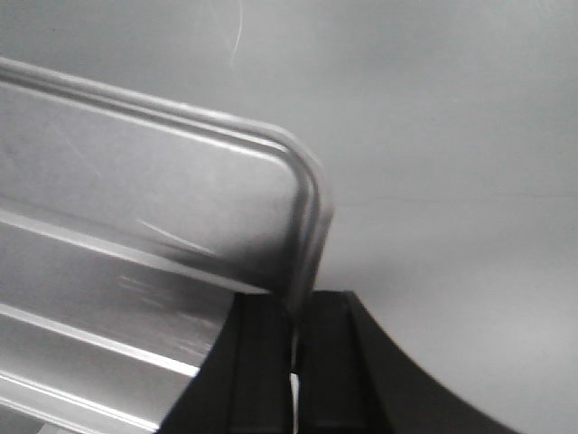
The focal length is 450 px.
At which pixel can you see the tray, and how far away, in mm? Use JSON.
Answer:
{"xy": [153, 181], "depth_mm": 129}

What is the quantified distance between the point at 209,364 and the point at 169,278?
0.195 feet

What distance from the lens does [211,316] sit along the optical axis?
0.449 feet

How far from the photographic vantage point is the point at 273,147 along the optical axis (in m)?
0.11

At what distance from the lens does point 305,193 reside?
116mm

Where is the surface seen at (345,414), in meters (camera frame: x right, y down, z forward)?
(0.010, 0.035, 0.074)

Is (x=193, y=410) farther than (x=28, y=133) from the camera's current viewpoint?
No

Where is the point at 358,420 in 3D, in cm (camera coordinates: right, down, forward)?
(1.2, 3.6, 7.3)

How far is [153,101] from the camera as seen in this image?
4.61 inches

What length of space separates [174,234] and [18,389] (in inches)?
3.46

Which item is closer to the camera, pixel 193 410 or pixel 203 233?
pixel 193 410

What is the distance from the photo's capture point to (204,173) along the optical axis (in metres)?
0.12

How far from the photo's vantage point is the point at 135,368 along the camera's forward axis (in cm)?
14.9

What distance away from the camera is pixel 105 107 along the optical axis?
11.7cm

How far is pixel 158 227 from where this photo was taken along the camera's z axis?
13.3 cm

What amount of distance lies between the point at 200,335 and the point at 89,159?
63mm

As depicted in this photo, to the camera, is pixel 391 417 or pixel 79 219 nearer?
pixel 391 417

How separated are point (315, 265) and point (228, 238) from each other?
0.03 m
